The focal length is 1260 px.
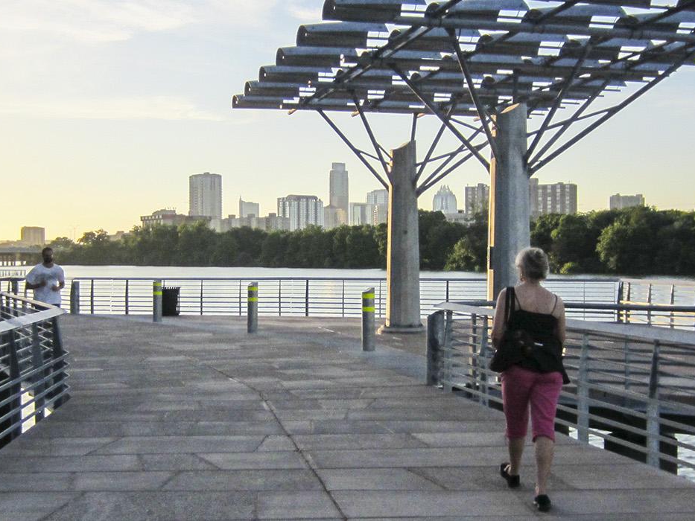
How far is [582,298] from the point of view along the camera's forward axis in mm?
27684

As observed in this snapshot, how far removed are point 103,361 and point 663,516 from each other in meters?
11.3

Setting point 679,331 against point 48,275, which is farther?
point 48,275

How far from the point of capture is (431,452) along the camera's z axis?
8.73 metres

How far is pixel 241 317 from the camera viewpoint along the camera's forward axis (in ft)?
103

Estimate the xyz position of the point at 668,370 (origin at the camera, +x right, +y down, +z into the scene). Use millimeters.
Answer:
(3930, 1345, 15424)

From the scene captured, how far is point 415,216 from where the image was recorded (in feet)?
71.9

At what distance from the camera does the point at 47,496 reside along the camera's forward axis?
708 cm

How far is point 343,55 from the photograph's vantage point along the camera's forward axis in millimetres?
17579

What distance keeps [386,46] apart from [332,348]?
4777 mm

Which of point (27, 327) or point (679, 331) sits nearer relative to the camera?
point (679, 331)

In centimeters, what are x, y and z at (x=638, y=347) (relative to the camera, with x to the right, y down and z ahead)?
(401, 120, 1737)

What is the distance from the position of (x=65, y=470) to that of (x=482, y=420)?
3876mm

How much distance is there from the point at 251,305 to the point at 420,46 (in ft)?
25.6

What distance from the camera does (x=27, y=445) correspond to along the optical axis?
907 centimetres

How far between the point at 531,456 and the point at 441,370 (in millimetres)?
4263

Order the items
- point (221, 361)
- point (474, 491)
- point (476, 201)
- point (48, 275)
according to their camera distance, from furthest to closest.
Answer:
1. point (476, 201)
2. point (48, 275)
3. point (221, 361)
4. point (474, 491)

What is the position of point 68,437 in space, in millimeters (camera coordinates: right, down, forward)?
(-2123, 1344, 9510)

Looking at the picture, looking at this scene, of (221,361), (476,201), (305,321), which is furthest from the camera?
(476,201)

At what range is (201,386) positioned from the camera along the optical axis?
13.2 meters

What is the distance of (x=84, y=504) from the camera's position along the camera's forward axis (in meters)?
6.82

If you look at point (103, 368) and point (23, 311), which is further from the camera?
point (23, 311)

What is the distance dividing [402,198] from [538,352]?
1490 centimetres
